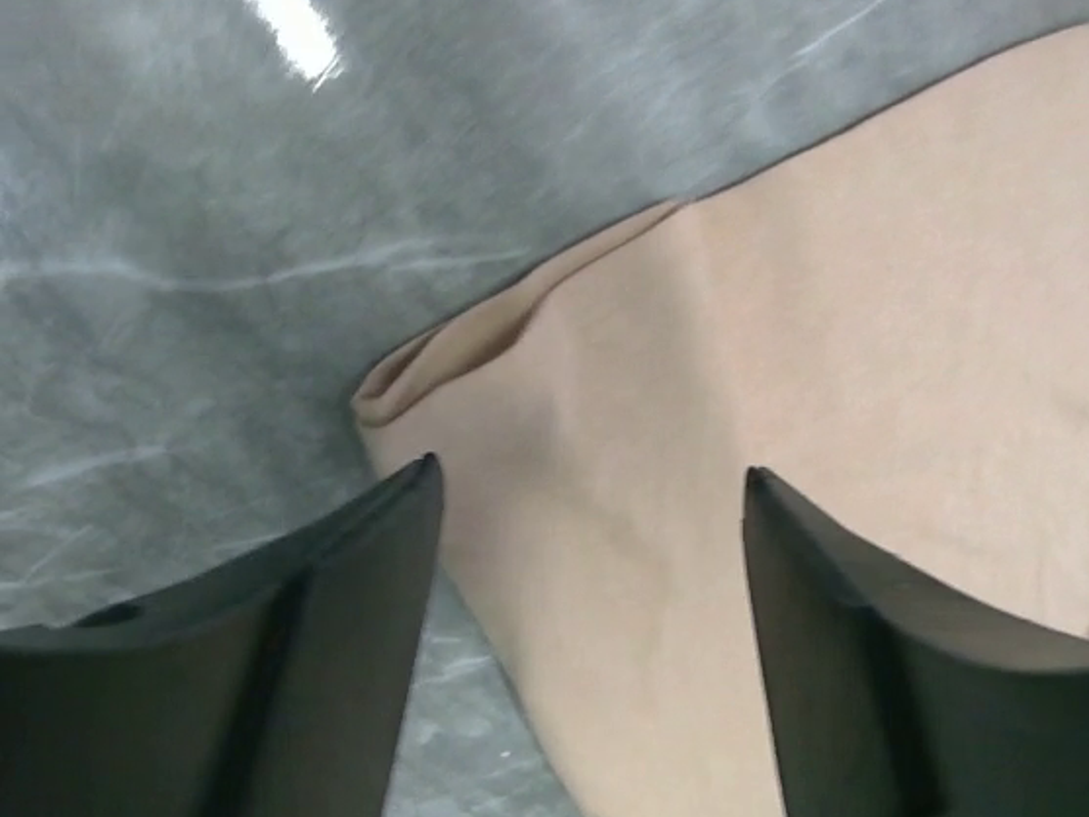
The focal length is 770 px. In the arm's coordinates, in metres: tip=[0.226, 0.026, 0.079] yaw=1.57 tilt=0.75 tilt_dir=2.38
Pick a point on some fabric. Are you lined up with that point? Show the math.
Fabric: pixel (884, 321)
Where the gripper would land if it went straight down: (456, 371)
Offset right in the image: about 0.167 m
Offset up in the image: about -0.009 m (as if seen from straight overhead; perspective puts the point's pixel above the landing spot)
Image right, in the arm's axes = (cos(yaw), sin(yaw)) = (cos(1.57), sin(1.57)) = (0.001, 1.000)
Image up, in the arm's axes = (-sin(yaw), cos(yaw)) = (-1.000, 0.001)
Move = offset right * image right + offset up * image up = 0.167 * (0.001, 1.000) + (-0.009) * (-1.000, 0.001) = (0.009, 0.167) m
Target = tip + move = (0.226, 0.026) + (0.009, 0.167) = (0.235, 0.193) m
Length of the move = sqrt(0.009^2 + 0.167^2) = 0.167 m
Lined up (within 0.02 m)? 0.167 >= 0.02, so no
